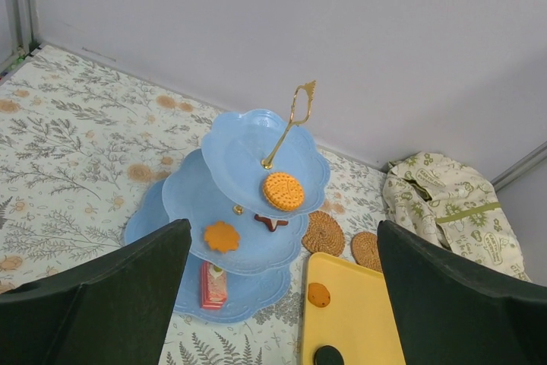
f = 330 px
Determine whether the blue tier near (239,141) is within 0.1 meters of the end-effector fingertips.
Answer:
no
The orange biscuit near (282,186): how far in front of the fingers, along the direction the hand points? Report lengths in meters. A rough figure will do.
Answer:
0.15
